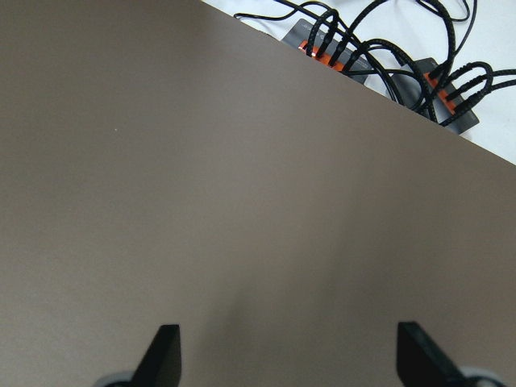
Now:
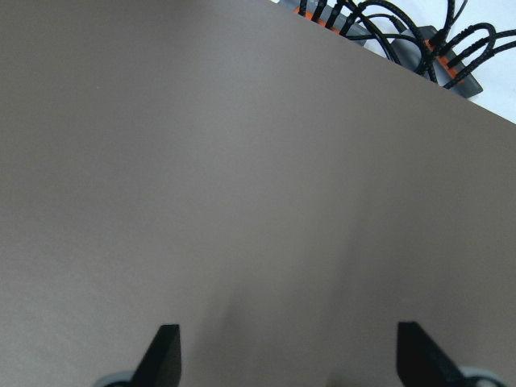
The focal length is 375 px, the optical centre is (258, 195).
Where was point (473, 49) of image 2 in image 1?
[471, 85]
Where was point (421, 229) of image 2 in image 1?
[417, 268]
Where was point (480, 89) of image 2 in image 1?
[477, 121]
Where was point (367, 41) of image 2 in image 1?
[368, 76]
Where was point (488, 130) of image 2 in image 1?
[484, 168]
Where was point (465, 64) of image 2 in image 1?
[464, 97]
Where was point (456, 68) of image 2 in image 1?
[455, 102]
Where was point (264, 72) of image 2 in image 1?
[270, 111]
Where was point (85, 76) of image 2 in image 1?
[98, 116]
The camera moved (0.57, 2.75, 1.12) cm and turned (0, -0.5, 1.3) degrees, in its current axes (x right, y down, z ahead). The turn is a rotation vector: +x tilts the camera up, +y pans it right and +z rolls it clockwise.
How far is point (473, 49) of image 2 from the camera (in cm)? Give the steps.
In image 1: (471, 85)
Lens distortion: small
Corrected for the turn = (471, 85) rotated by (0, 0.5, -1.3) degrees = (473, 80)
Shift in y = 80 - 49 = 31 px
Pixels from centre = 80 - 195 = -115 px
Depth = (focal length * move down - pixels from centre * move ahead) / shift = (375 * 2.75 - (-115) * 1.12) / 31 = (1031.25 - (-128.8)) / 31 = 1160.05 / 31 = 37.4 cm
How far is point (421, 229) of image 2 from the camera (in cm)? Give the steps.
In image 1: (417, 268)
Lens distortion: small
Corrected for the turn = (417, 268) rotated by (0, 0.5, -1.3) degrees = (422, 265)
Shift in y = 265 - 229 = 36 px
Pixels from centre = 265 - 195 = 70 px
Depth = (focal length * move down - pixels from centre * move ahead) / shift = (375 * 2.75 - 70 * 1.12) / 36 = (1031.25 - 78.4) / 36 = 952.85 / 36 = 26.5 cm
